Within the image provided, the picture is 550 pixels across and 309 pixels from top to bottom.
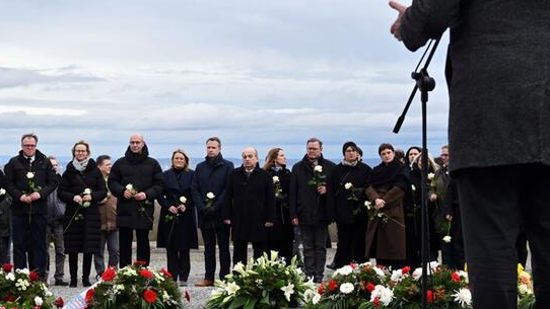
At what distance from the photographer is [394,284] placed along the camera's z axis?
11368 mm

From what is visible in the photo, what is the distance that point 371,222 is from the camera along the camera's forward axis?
17.3 m

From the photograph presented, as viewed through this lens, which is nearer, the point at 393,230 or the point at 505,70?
the point at 505,70

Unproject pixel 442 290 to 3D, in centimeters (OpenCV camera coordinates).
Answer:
(160, 130, 1091)

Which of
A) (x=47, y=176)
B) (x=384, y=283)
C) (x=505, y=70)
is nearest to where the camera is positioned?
(x=505, y=70)

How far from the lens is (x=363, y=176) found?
17.6 m

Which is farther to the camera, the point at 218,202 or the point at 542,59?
the point at 218,202

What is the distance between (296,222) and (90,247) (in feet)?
10.5

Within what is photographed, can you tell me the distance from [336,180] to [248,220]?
1499mm

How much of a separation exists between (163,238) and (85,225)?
204cm

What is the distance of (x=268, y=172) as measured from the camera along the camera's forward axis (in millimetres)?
17790

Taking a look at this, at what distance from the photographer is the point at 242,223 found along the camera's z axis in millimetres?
17476

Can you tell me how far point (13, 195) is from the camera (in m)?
16.3

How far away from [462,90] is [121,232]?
509 inches

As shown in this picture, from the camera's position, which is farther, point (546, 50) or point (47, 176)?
point (47, 176)

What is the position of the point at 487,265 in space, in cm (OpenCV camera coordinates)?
(89, 47, 480)

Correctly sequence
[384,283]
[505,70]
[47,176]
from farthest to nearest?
[47,176]
[384,283]
[505,70]

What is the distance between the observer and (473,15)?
4.82m

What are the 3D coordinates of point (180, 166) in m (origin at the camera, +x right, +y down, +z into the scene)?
(-1.54, 0.20, 18.30)

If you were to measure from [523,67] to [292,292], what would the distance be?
8.52 m

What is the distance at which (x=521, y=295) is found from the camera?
38.6 feet

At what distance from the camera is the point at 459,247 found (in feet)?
56.3

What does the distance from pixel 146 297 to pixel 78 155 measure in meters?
5.74
